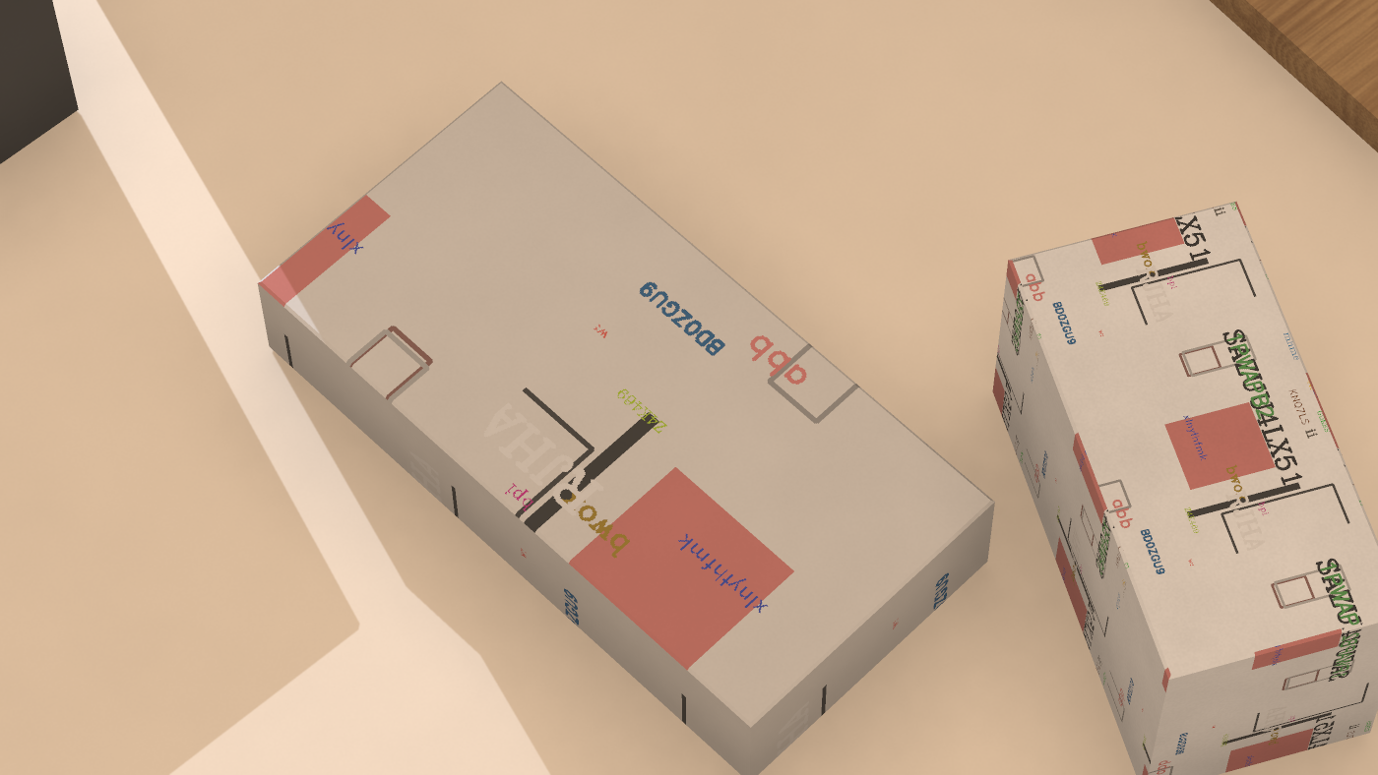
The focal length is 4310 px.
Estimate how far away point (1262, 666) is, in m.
1.068
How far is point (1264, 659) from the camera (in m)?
1.064
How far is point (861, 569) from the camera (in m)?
1.112
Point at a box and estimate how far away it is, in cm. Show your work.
Pixel: (627, 427)
Edges: (372, 188), (886, 655)
Apparent span = √((886 - 372)² + (655 - 188)²) = 694 px
True span ≈ 18.9 cm
Distance from the camera = focal length × true span / apparent span = 4310 × 18.9 / 694 = 117.4 cm
